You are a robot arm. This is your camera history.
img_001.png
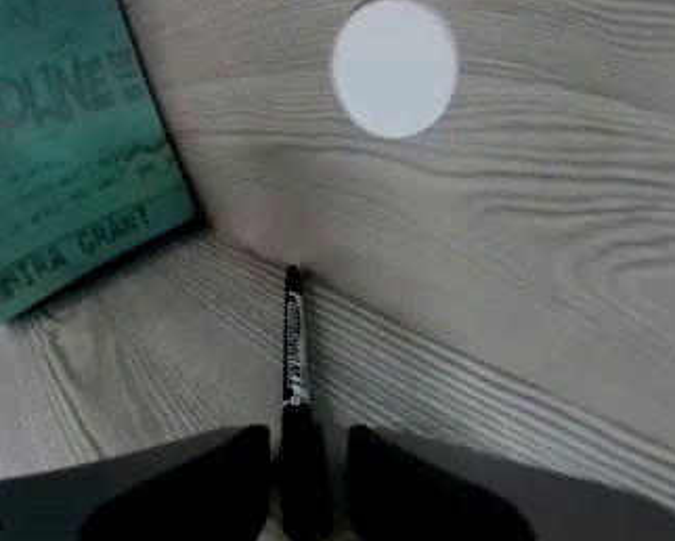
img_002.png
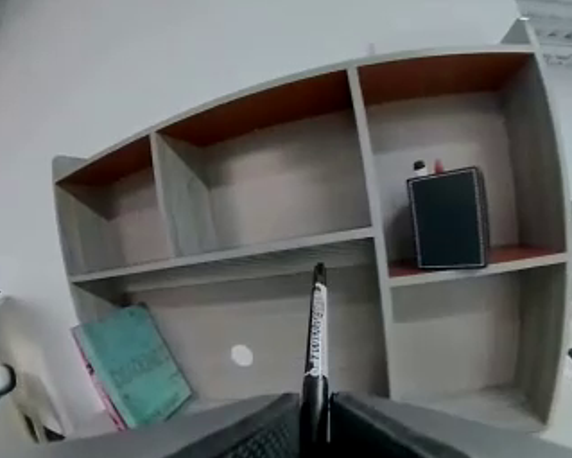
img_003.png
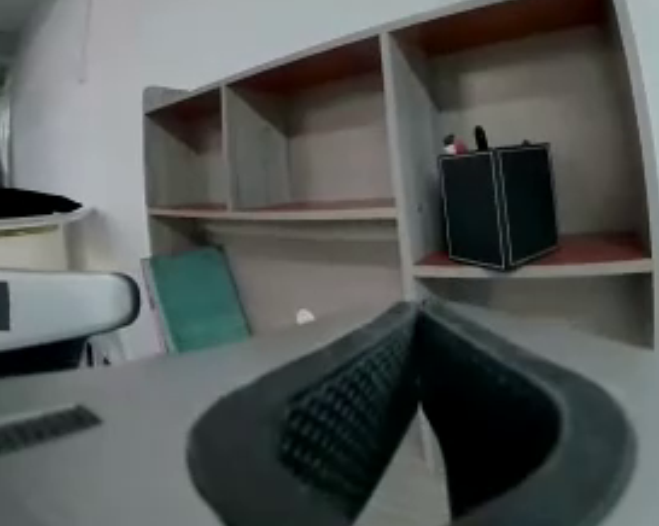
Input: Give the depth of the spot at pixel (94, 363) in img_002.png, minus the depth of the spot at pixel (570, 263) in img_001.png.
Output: 34.3 centimeters.
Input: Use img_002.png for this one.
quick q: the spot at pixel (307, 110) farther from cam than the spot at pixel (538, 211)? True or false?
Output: True.
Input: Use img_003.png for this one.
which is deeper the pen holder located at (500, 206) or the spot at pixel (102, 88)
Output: The spot at pixel (102, 88).
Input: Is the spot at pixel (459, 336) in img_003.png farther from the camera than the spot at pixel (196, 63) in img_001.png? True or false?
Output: False.
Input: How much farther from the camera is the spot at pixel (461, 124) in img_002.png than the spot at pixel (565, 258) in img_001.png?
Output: 28.9 centimeters.
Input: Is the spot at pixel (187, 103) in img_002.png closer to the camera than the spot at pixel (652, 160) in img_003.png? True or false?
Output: False.
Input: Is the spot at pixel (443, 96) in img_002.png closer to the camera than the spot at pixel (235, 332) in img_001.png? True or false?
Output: False.
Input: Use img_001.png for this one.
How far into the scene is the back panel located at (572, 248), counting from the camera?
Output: ~9.1 centimeters.
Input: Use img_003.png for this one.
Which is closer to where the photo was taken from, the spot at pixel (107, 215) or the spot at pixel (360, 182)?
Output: The spot at pixel (360, 182).
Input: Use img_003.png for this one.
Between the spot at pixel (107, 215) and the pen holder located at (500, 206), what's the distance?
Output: ~141.1 centimeters.
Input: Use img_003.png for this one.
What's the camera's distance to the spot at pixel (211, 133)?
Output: ~80.4 centimeters.
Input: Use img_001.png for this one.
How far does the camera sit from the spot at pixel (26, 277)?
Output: ~14.6 centimeters.
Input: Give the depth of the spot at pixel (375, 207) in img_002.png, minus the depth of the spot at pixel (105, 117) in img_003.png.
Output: -92.8 centimeters.
